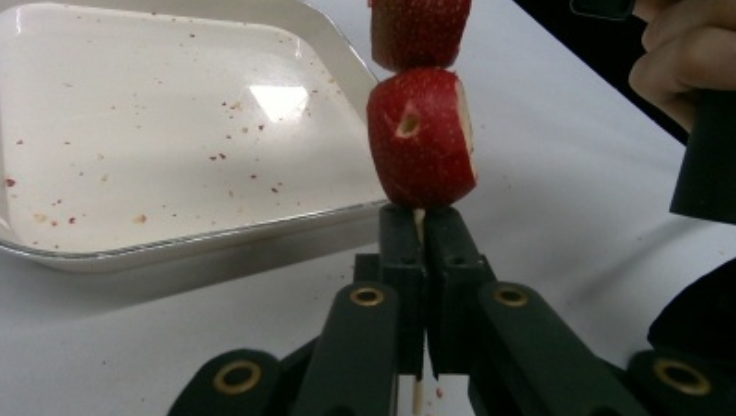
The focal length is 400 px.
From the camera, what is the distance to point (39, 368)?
0.307 feet

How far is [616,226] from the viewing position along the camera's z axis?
0.231m

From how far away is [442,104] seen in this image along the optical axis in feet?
0.271

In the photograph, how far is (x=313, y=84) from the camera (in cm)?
20.4

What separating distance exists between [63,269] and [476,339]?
10.3 centimetres

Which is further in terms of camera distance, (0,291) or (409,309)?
(0,291)

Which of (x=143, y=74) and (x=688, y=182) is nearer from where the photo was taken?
(x=688, y=182)

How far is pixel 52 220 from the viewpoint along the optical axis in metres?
0.114

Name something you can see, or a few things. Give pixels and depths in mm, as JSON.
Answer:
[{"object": "thin wooden skewer", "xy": [418, 213], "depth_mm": 96}]

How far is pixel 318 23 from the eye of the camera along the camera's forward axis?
0.223 meters

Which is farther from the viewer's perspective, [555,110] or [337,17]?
[555,110]

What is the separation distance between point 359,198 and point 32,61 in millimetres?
130

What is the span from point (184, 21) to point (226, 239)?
139 millimetres

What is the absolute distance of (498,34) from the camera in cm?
37.7

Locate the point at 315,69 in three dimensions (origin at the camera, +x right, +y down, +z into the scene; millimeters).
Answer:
(-28, -73, 213)

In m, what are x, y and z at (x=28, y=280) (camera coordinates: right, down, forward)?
(-0.088, 0.019, 0.104)

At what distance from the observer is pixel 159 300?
0.113 metres

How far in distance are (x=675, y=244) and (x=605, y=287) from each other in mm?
92
